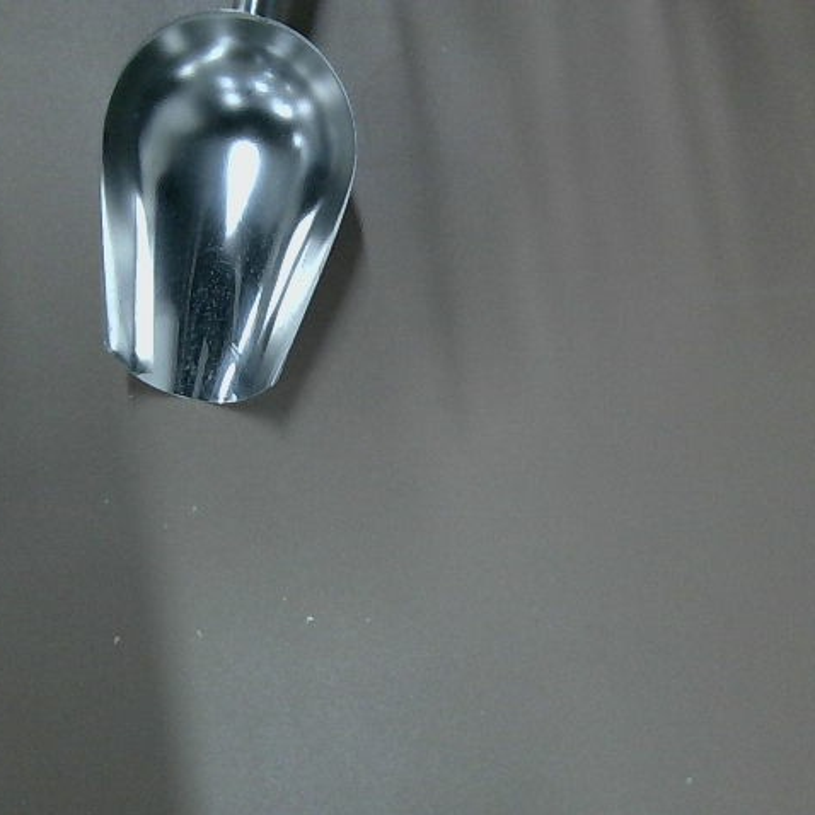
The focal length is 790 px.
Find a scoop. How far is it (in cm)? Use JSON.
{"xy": [231, 120], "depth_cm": 30.8}
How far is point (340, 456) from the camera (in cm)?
34.0
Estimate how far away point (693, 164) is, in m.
0.355
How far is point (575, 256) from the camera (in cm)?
35.0
